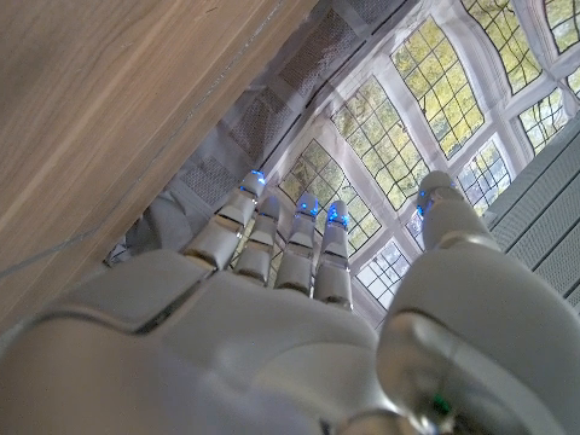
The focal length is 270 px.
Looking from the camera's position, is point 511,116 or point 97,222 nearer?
point 97,222

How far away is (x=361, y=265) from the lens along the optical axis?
0.863m

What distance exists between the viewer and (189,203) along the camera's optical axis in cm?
79.7

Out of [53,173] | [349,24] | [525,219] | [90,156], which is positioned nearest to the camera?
[53,173]

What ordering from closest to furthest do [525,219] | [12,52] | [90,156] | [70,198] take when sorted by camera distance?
[12,52] → [90,156] → [70,198] → [525,219]

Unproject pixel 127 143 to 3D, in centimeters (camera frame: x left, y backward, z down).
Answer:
(21.0, -38.1, -8.9)

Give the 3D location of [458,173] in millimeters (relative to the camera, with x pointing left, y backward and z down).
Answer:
(-553, -826, -133)

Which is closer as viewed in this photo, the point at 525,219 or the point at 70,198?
the point at 70,198

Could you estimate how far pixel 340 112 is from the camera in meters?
0.718

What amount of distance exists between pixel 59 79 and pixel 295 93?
579mm

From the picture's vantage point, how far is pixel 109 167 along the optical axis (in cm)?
38.7

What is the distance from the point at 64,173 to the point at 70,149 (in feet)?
0.120

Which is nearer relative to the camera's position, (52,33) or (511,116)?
(52,33)

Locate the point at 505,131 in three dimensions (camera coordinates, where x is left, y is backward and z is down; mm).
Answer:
(-712, -820, -263)

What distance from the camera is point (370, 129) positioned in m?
0.734

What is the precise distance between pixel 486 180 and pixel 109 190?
1.032 meters

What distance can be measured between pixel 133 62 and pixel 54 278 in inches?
18.22

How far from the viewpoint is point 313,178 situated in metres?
0.744

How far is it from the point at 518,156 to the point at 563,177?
3.545 ft

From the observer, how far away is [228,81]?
22.47 inches

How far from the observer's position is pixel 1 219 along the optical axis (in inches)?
10.81

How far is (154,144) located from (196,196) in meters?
0.333

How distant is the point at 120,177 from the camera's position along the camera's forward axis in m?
0.444
